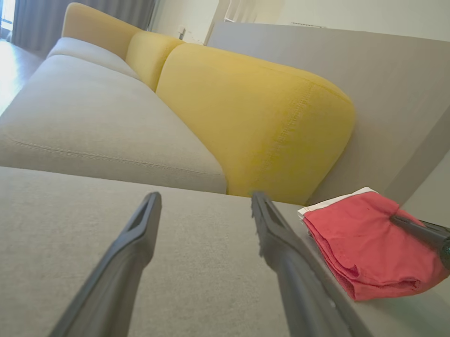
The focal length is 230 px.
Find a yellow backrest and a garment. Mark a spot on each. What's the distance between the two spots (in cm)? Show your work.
Yellow backrest: pixel (267, 113), depth ≈ 63.7 cm
Garment: pixel (384, 265), depth ≈ 31.0 cm
Gap across the image ≈ 31.0 cm
Depth gap = 63.7 - 31.0 = 32.7 cm
Distance = √(gap across the image² + depth gap²) = √(31.0² + 32.7²) = 45.1 cm
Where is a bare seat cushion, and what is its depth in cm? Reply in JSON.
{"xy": [86, 124], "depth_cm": 51.0}
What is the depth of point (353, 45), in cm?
77.7
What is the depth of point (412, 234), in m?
0.321
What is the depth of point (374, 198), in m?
0.365
